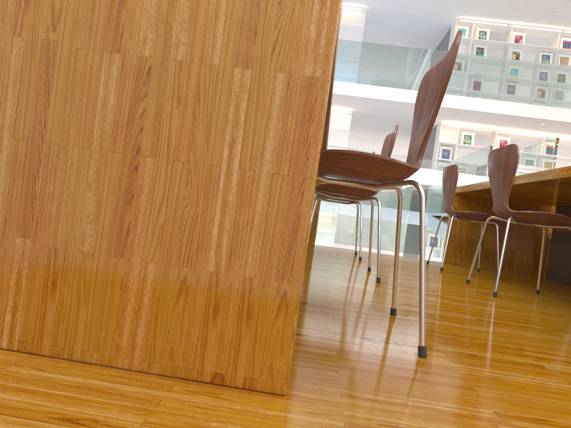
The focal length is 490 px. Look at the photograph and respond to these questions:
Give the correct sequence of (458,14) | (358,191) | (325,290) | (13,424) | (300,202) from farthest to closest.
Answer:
(458,14), (358,191), (325,290), (300,202), (13,424)

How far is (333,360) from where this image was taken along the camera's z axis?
35.6 inches

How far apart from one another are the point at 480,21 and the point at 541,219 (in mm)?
8527

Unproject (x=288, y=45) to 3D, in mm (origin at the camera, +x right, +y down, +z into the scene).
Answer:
(4, -238, 698)

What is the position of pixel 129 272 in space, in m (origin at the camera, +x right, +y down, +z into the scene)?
(-0.23, 0.08, 0.72)

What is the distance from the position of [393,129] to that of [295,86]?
1082cm

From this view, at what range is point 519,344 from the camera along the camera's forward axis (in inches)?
49.9

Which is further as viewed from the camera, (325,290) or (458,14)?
(458,14)

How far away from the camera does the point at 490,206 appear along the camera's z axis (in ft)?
12.7

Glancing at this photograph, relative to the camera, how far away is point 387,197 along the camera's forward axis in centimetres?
396

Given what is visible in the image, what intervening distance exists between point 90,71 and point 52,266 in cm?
29

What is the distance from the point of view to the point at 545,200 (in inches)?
135

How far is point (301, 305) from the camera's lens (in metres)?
1.39

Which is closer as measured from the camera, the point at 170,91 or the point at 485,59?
the point at 170,91

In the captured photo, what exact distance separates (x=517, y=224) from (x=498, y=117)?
5.49 m

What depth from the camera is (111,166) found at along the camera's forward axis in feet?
2.35

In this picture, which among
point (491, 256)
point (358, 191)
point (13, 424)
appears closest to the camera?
point (13, 424)

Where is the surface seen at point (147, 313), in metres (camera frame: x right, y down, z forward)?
(-0.20, 0.14, 0.71)

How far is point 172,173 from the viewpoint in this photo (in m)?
0.71

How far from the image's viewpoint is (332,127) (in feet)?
32.1

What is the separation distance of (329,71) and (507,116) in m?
8.81

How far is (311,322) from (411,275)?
5.16 feet
